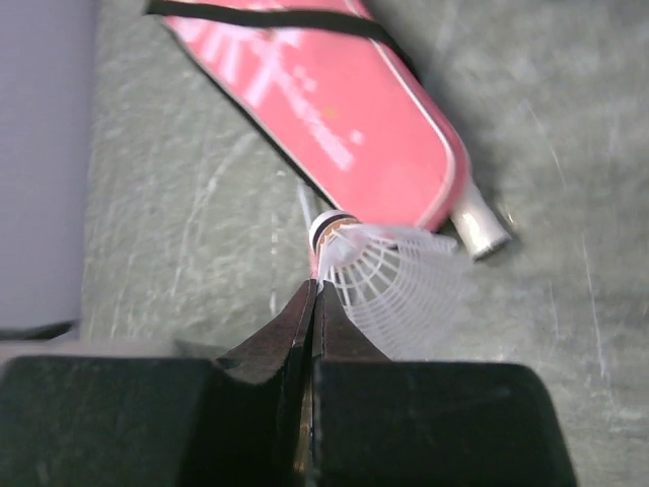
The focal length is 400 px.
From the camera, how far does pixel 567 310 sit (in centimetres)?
26.0

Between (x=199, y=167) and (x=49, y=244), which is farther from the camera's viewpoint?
(x=49, y=244)

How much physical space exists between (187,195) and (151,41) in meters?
0.29

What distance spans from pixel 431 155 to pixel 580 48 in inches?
4.83

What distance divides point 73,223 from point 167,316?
37.1cm

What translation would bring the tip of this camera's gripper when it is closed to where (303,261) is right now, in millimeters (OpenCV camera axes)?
(-23, 2, 252)

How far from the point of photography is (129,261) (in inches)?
24.54

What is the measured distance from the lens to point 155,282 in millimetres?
570

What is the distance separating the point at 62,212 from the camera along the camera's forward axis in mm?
745

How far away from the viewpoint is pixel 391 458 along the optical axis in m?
0.03

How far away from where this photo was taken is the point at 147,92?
628mm

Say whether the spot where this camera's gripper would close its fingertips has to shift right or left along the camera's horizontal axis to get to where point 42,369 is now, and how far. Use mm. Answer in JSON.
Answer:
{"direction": "left", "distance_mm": 19}

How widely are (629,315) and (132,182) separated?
0.65 metres

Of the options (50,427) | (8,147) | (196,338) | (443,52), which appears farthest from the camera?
(8,147)

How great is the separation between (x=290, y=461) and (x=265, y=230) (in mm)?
378

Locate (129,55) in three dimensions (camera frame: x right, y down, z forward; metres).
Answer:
(-0.348, -0.319, 0.676)

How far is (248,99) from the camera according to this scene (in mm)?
437

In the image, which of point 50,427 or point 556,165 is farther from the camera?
point 556,165

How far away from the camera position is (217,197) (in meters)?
0.50

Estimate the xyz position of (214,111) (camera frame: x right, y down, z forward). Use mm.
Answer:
(-153, -168, 514)

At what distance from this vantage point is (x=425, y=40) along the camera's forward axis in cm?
33.7

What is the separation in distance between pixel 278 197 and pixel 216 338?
18.9 cm

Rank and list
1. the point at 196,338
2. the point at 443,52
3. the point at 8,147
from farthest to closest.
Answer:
the point at 8,147
the point at 196,338
the point at 443,52

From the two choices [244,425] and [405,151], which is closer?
[244,425]

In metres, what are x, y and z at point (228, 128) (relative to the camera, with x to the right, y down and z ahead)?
(-0.129, -0.140, 0.493)

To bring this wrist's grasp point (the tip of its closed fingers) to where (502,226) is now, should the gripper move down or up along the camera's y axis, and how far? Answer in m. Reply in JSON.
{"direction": "up", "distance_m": 0.029}

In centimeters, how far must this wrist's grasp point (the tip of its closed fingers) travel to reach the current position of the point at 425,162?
16.4
